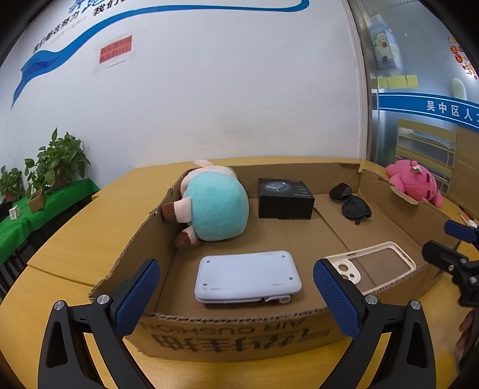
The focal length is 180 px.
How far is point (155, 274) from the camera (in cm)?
10.2
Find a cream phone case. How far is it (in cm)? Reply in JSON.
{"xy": [374, 266], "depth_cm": 19.5}
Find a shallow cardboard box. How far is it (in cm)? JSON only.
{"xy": [239, 332], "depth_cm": 9.2}
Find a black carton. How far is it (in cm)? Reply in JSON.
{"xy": [284, 197], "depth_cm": 31.5}
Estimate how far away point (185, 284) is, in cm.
20.4
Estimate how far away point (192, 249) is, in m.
0.265
